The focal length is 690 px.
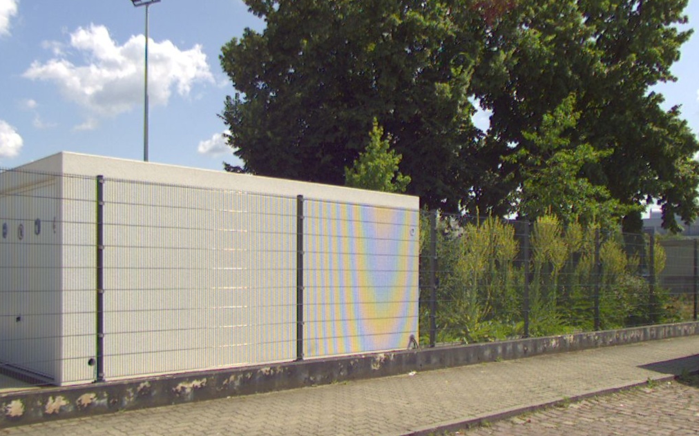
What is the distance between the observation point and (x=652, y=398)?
28.4ft

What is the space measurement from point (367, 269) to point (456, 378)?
2.32 metres

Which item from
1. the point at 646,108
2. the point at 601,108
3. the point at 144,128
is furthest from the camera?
the point at 601,108

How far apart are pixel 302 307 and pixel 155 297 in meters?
2.29

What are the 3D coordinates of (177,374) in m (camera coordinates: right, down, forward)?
(-2.05, 1.79, 7.91)

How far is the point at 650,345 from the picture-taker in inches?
526

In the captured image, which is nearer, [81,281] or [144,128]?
[81,281]

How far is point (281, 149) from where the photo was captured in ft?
70.0

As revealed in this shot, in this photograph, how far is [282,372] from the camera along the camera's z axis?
756cm

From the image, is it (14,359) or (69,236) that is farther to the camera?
(14,359)

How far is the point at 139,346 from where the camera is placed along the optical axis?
7.54 meters

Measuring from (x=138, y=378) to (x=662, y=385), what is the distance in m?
6.95

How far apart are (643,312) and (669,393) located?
28.0 ft

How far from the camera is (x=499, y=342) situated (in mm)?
10718

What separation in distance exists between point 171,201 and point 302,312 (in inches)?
78.6

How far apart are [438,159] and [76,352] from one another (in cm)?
1565

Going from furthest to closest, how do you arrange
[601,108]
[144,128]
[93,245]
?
1. [601,108]
2. [144,128]
3. [93,245]

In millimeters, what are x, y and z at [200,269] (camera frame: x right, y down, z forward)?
(-1815, 599, 8194)

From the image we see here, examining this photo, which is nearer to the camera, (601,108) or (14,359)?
(14,359)

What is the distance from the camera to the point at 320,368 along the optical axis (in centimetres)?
797

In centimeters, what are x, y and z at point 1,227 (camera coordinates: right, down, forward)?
(-460, 10, 867)

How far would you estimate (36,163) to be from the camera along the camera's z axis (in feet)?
24.9

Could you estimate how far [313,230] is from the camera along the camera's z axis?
377 inches
